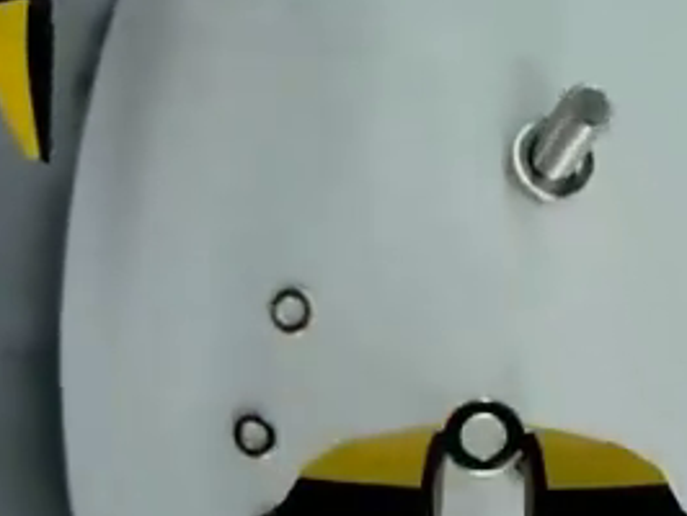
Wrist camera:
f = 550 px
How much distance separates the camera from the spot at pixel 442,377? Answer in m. It's about 0.215 metres away.
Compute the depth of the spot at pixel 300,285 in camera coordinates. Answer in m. Around 0.229 metres.
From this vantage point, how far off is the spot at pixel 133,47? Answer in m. I'd say 0.263 metres.
